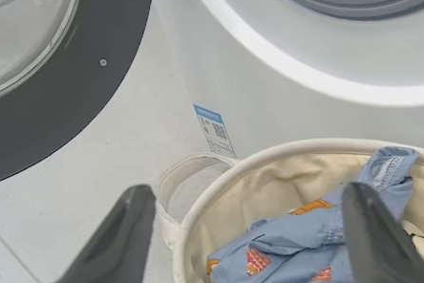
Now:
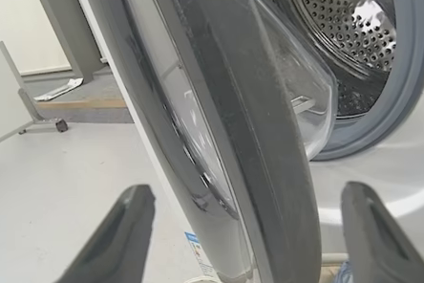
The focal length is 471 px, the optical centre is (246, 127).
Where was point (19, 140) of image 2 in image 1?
[34, 0]
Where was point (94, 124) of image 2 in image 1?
out of view
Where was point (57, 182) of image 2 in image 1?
hidden
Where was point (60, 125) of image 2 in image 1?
out of view
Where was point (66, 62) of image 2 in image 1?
out of view
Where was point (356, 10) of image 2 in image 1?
out of view
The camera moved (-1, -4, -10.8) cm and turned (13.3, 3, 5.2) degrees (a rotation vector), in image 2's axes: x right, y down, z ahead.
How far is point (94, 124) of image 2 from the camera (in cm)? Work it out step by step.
Same point in image 1: out of view, so can't triangulate
Estimated depth ≈ 210.1 cm
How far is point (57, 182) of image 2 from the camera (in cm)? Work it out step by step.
Same point in image 1: hidden, so can't triangulate
Estimated depth ≈ 161.7 cm
